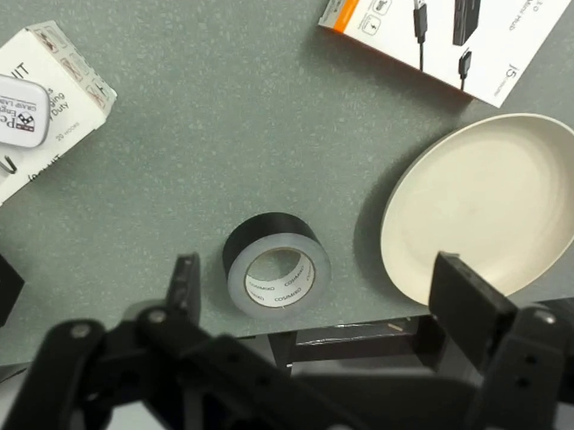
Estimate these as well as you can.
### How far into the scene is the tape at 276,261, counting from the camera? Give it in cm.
54.3 cm

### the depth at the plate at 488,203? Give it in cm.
53.7 cm

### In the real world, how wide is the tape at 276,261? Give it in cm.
11.2 cm

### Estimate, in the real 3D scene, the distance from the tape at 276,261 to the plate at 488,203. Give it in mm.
268 mm

